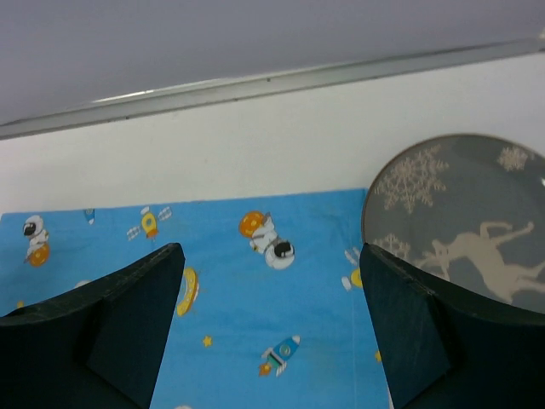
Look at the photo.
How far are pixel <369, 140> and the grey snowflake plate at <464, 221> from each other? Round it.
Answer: Roughly 14 cm.
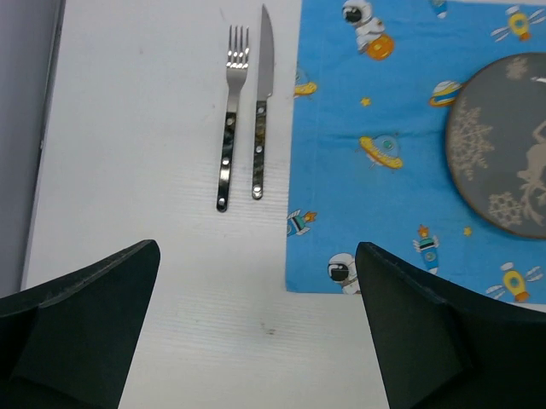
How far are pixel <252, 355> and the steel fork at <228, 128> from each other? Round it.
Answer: Roughly 26 cm.
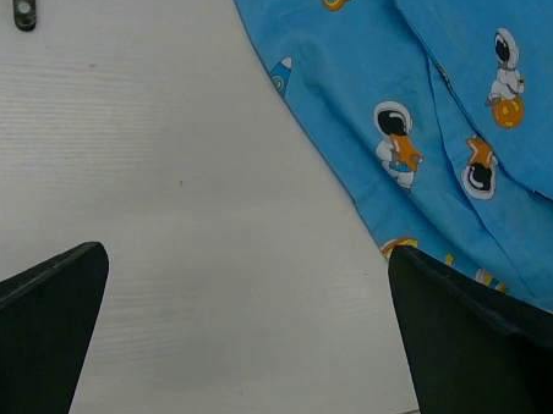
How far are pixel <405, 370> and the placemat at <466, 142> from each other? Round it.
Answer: Roughly 20 cm.
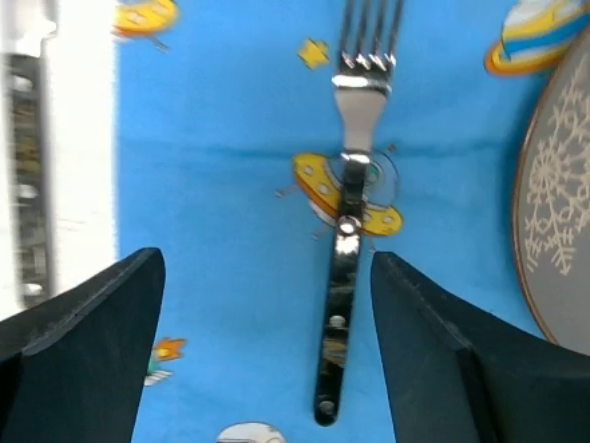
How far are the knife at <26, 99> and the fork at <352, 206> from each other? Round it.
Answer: Roughly 15 cm.
